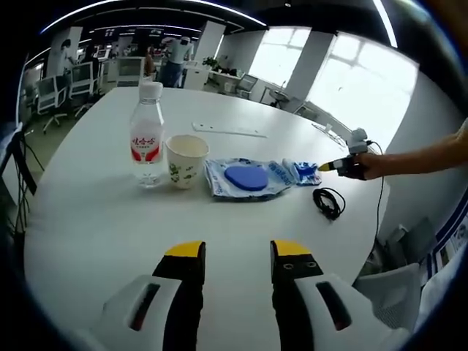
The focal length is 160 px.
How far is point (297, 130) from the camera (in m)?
0.895
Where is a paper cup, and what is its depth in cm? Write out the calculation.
Position in the image: (187, 150)
Endpoints: (186, 134), (190, 186)
Apparent size = √((190 - 186)² + (186 - 134)²) = 52 px
Actual size ≈ 9.3 cm
Distance from the camera = focal length × actual size / apparent size = 160 × 9.3 / 52 = 28.6 cm
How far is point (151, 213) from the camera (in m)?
0.209
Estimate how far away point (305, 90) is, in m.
2.471
